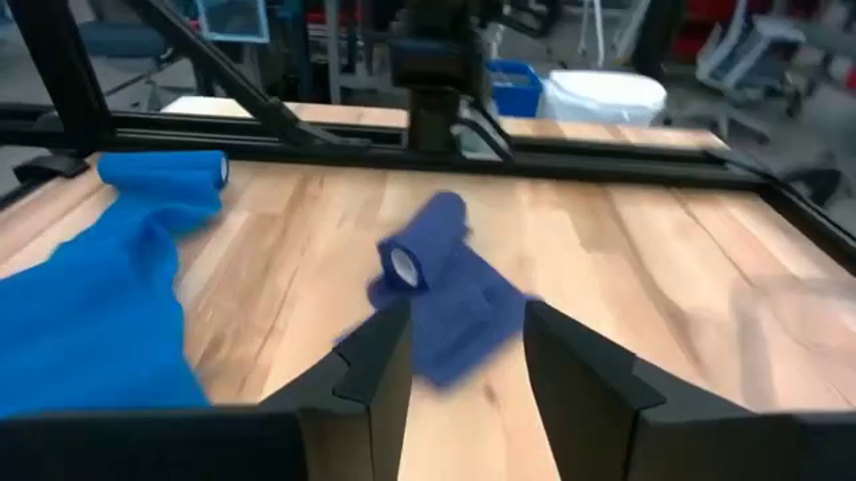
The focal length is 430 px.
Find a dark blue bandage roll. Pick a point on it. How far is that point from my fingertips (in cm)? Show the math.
Where the fingertips would meet: at (472, 315), depth ≈ 10.9 cm
Dark blue bandage roll: at (417, 249), depth ≈ 29.6 cm
Ahead = object depth − fingertip depth = 29.6 − 10.9 = 18.7 cm
Right of the fingertips ≈ -1.9 cm
Down from the fingertips ≈ -1.4 cm
Straight-line distance = √(ahead² + right² + down²) = √(18.7² + (-1.9)² + (-1.4)²) = 18.8 cm
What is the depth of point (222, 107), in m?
0.57
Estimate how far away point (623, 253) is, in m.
0.36
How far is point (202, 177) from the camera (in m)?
0.37
